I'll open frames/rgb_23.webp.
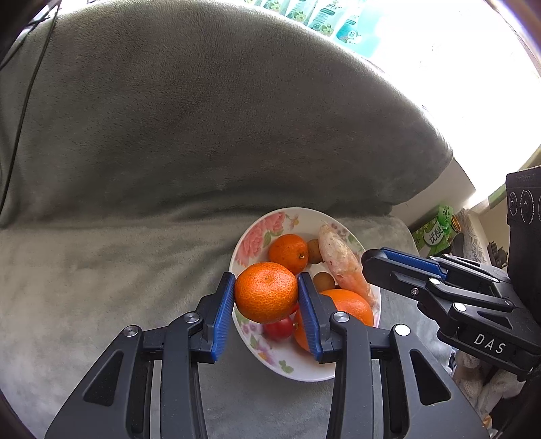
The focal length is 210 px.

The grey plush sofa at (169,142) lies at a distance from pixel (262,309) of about 0.140 m.
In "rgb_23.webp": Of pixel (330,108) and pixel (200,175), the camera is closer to pixel (330,108).
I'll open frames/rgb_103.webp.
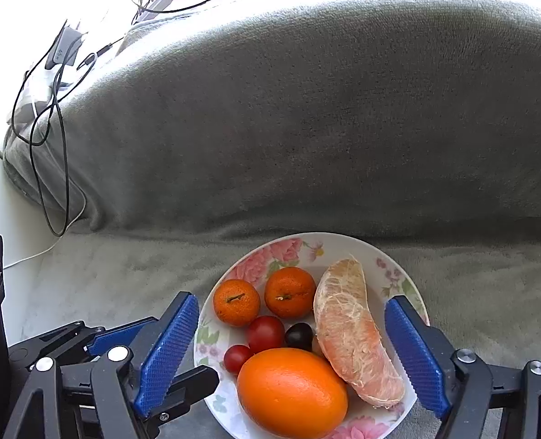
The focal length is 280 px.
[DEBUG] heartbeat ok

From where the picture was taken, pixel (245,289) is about 0.203 m away.
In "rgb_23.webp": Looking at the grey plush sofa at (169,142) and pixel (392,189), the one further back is pixel (392,189).
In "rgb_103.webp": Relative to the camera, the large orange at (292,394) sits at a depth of 0.138 m.
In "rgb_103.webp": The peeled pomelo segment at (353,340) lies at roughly 0.152 m from the camera.
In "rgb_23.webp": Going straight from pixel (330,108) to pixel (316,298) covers 0.149 m.
